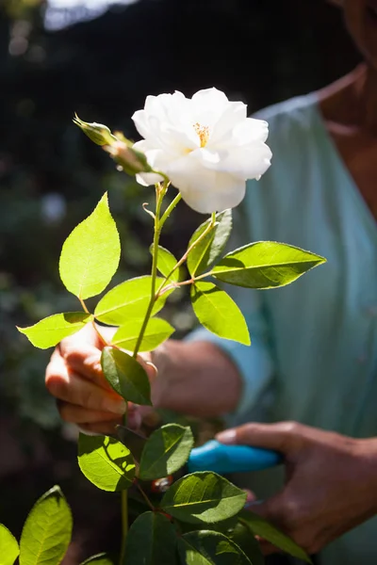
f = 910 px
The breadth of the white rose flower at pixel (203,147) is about 7 cm.
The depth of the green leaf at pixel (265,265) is 50 cm.
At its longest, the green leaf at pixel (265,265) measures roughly 6 cm.
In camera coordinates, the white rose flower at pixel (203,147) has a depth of 48 cm.
